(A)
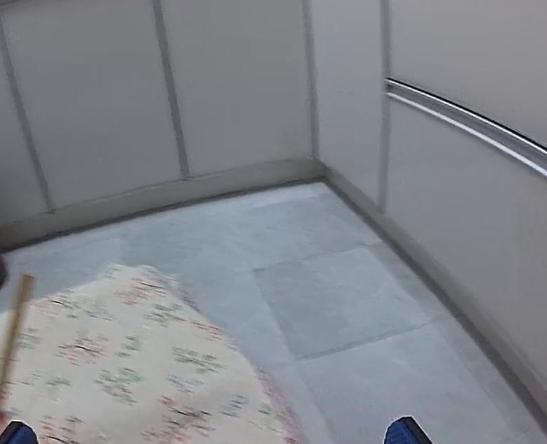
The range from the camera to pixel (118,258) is 1.070 meters.
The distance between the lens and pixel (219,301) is 0.903 meters.
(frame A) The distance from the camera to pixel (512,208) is 0.606 meters.
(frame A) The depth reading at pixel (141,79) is 1.067 meters.
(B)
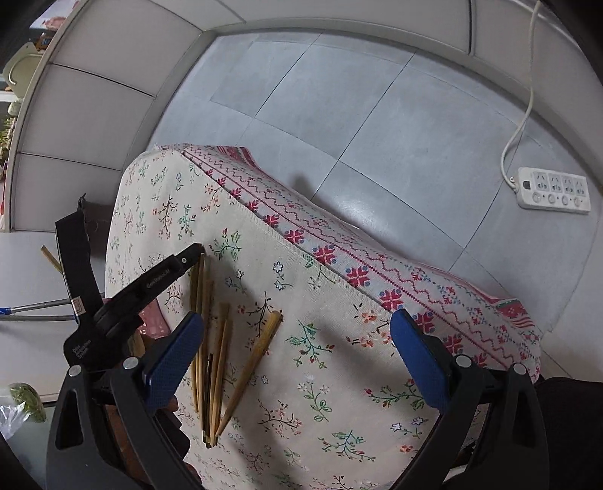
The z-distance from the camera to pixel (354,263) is 0.162 meters.
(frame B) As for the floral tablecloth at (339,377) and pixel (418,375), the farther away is the floral tablecloth at (339,377).
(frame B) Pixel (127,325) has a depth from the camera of 0.126 meters.
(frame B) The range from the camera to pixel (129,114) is 0.731 meters.
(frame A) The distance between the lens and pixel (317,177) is 1.398 meters.
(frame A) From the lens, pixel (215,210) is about 1.259 meters away.
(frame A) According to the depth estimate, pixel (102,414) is 0.337 meters from the camera.
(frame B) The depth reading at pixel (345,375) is 0.158 meters.
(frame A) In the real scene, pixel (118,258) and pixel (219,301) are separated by 0.343 meters, point to point.
